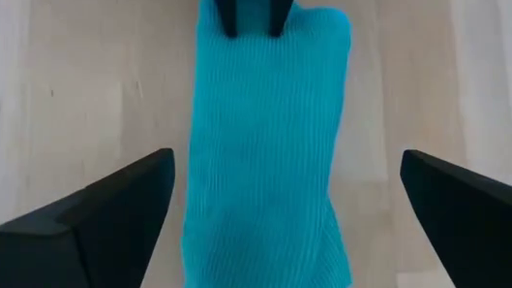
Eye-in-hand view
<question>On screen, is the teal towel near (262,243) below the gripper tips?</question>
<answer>Yes.</answer>
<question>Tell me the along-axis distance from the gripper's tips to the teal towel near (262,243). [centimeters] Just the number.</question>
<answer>2.2</answer>
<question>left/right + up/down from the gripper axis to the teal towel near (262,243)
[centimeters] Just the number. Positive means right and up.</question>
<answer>[-0.5, -5.2]</answer>
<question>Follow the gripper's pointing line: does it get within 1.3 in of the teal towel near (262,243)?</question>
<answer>No.</answer>
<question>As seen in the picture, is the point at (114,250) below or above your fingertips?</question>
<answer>Below.</answer>
